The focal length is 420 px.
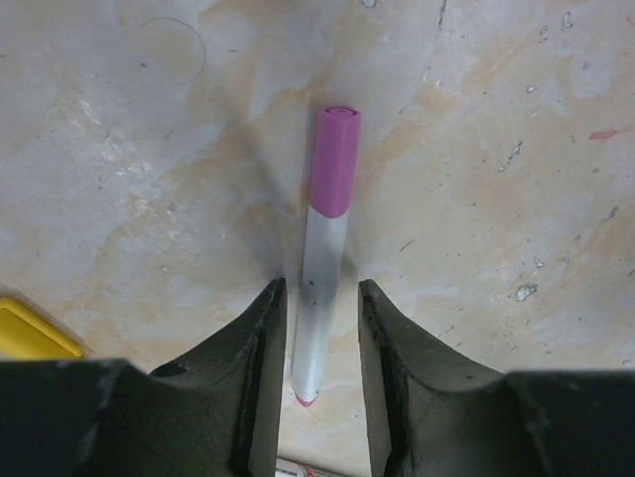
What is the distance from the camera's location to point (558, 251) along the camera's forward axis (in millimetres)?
161

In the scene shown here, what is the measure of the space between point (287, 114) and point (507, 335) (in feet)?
0.454

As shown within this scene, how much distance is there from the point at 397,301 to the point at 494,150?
0.066 metres

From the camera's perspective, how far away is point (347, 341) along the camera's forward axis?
0.173 m

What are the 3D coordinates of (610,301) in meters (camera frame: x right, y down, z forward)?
(0.130, 0.028, 0.182)

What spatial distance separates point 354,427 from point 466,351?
6.8cm

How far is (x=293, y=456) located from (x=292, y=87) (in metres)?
0.183

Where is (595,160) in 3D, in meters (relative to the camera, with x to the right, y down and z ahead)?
(0.095, -0.026, 0.140)

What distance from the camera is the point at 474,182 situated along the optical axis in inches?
5.46

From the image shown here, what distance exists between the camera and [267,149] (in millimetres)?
123

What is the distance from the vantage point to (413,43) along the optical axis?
0.112 metres

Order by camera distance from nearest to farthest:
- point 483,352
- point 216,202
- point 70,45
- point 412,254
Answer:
point 70,45, point 216,202, point 412,254, point 483,352

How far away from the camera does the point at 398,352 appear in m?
0.083

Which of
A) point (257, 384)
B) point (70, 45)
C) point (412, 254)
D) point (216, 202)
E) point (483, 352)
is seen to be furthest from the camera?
point (483, 352)

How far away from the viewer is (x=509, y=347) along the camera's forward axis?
0.622ft

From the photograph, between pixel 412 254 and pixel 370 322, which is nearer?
pixel 370 322

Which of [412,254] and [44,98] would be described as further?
[412,254]

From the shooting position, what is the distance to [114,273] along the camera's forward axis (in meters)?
0.139

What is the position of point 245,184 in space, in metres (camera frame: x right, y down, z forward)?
(-0.022, -0.016, 0.128)

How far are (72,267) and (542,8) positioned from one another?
0.526ft

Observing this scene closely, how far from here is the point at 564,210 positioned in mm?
150
